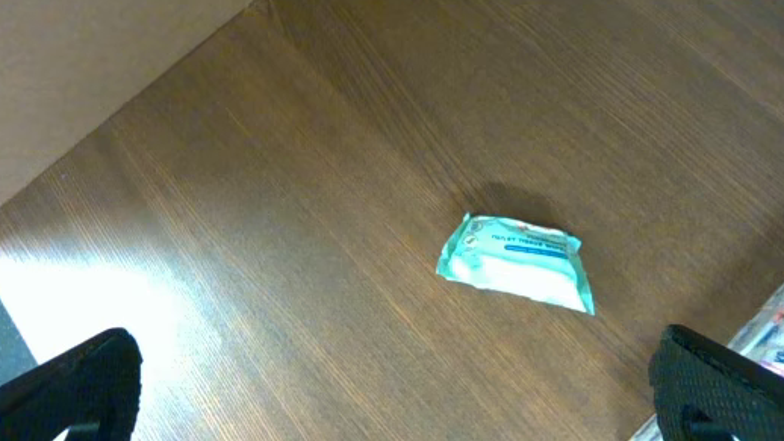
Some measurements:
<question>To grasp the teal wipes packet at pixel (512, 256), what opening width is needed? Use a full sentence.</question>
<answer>The true width of the teal wipes packet at pixel (512, 256) is 5.7 cm.</answer>
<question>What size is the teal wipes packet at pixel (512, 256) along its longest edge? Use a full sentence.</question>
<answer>The span of the teal wipes packet at pixel (512, 256) along its longest direction is 11.0 cm.</answer>
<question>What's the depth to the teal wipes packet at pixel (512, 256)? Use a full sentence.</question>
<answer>Relative to the camera, the teal wipes packet at pixel (512, 256) sits at a depth of 39.0 cm.</answer>
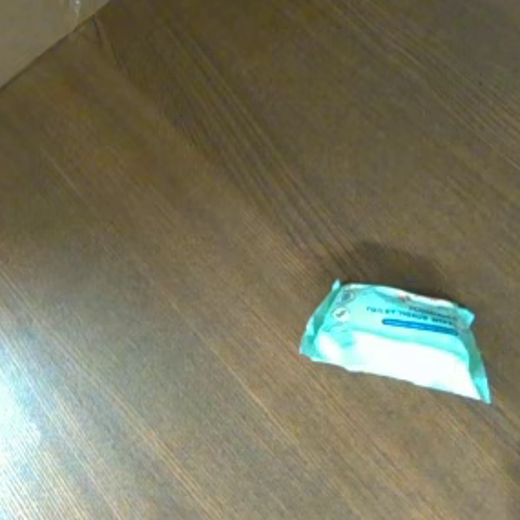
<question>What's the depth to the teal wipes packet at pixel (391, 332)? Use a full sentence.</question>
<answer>Relative to the camera, the teal wipes packet at pixel (391, 332) sits at a depth of 39.0 cm.</answer>
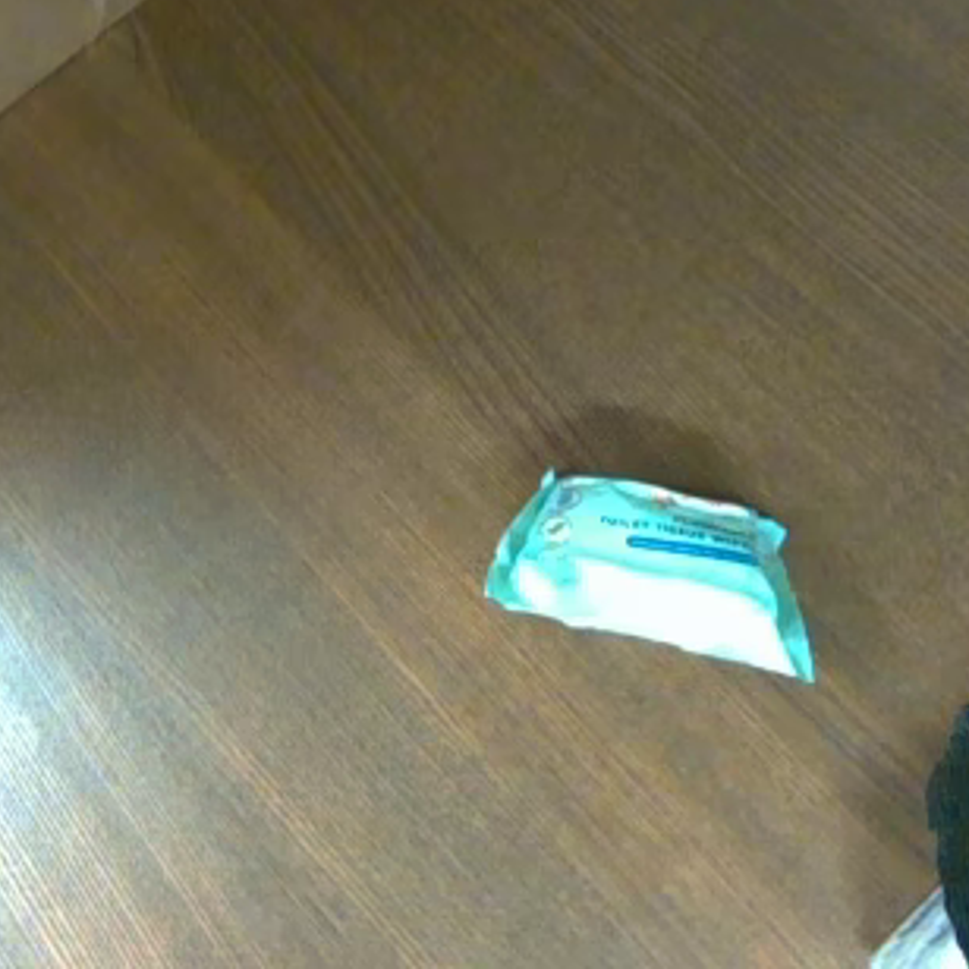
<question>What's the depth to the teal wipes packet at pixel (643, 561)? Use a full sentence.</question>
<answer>Relative to the camera, the teal wipes packet at pixel (643, 561) sits at a depth of 38.8 cm.</answer>
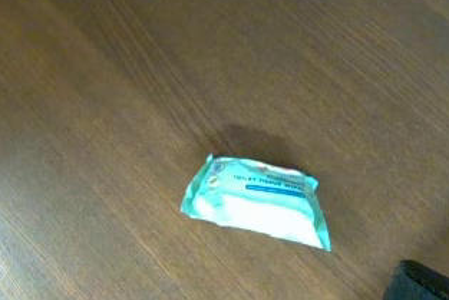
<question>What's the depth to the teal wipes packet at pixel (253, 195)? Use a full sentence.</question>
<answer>Relative to the camera, the teal wipes packet at pixel (253, 195) sits at a depth of 39.0 cm.</answer>
